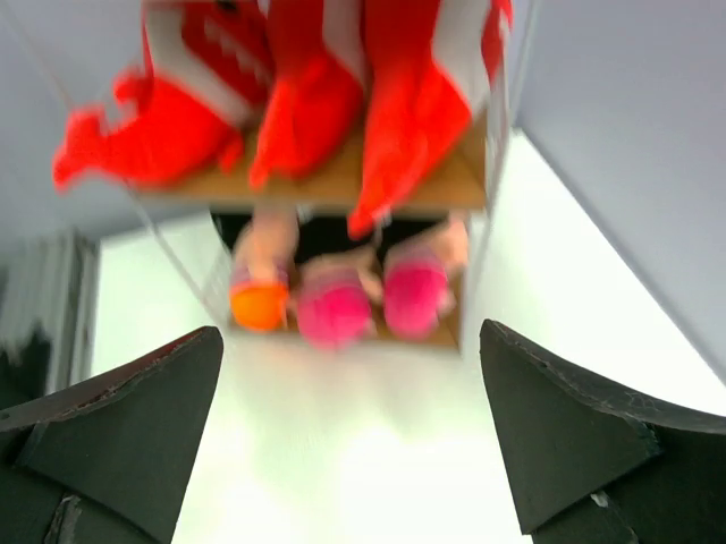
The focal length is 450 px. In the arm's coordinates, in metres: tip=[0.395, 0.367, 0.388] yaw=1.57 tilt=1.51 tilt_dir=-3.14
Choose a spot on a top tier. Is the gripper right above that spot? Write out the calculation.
Top tier: at (455, 186)
Spot straight below the gripper: (372, 511)
Gap right in the picture ~ 0.068 m
Gap up in the picture ~ 0.170 m
Picture right, in the arm's axes = (cos(yaw), sin(yaw)) = (cos(1.57), sin(1.57)) = (0.001, 1.000)
Picture up, in the arm's axes = (-sin(yaw), cos(yaw)) = (-1.000, 0.001)
Move = gap right * picture right + gap up * picture up = 0.068 * (0.001, 1.000) + 0.170 * (-1.000, 0.001) = (-0.170, 0.068) m
Target = tip + move = (0.395, 0.367) + (-0.170, 0.068) = (0.225, 0.435) m
Length of the move = sqrt((-0.170)**2 + 0.068**2) = 0.183 m
Lined up (within 0.02 m)? 0.183 >= 0.02, so no
